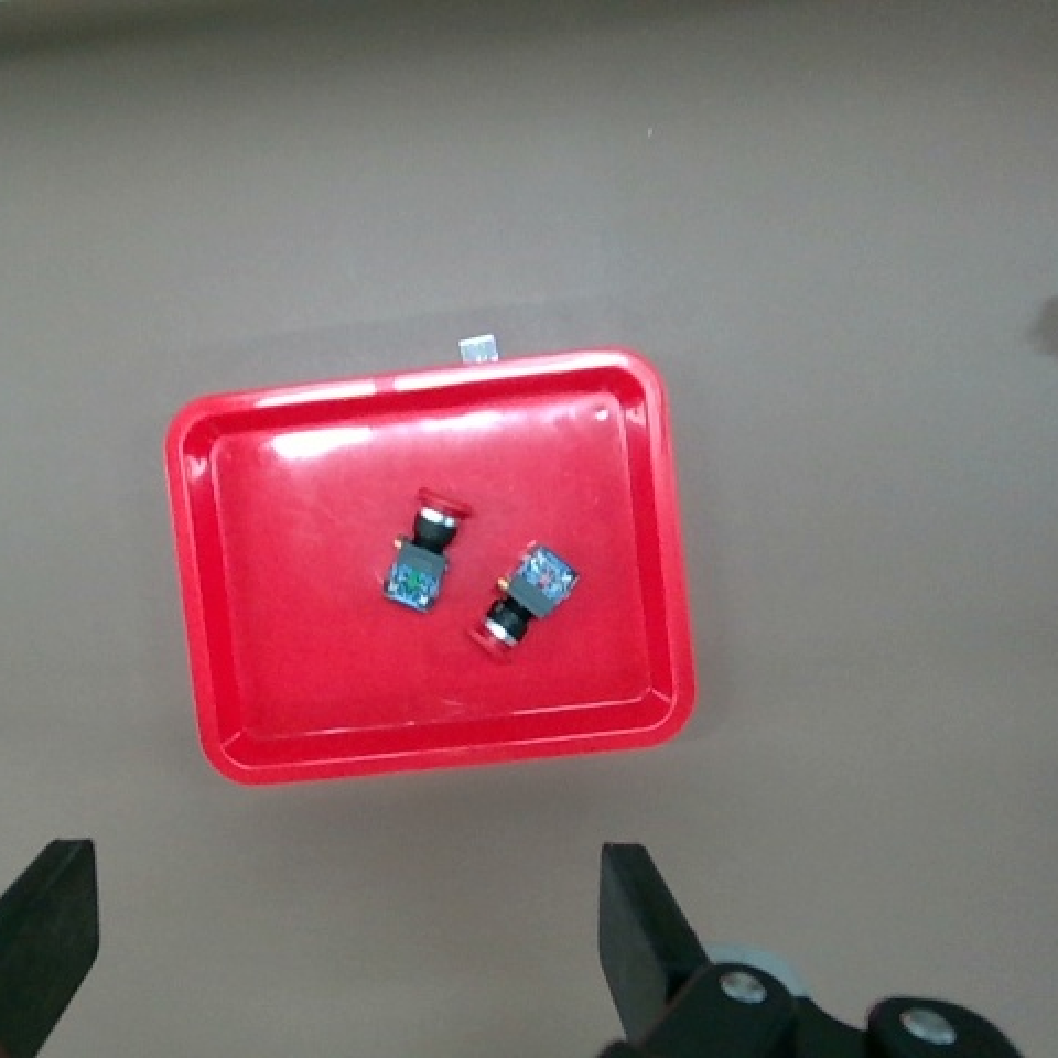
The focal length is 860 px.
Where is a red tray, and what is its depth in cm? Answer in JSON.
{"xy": [322, 682], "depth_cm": 59.8}
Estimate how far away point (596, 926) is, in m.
0.597
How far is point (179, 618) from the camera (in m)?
0.602
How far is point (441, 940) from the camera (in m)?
0.603
